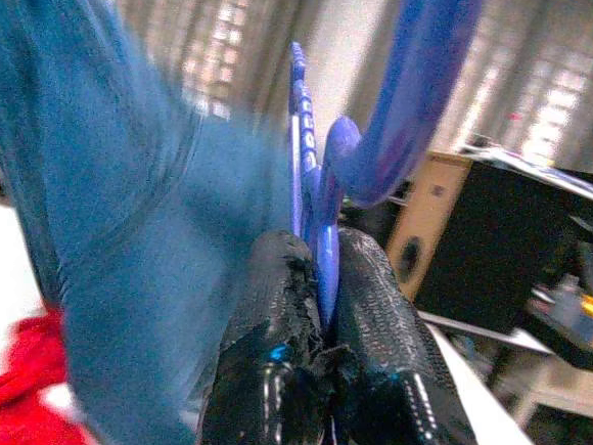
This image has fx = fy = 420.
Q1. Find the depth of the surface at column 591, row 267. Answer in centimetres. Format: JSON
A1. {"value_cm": 104.5}

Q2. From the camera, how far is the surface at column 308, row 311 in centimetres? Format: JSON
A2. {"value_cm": 6.6}

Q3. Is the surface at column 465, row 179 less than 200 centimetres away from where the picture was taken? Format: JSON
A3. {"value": true}

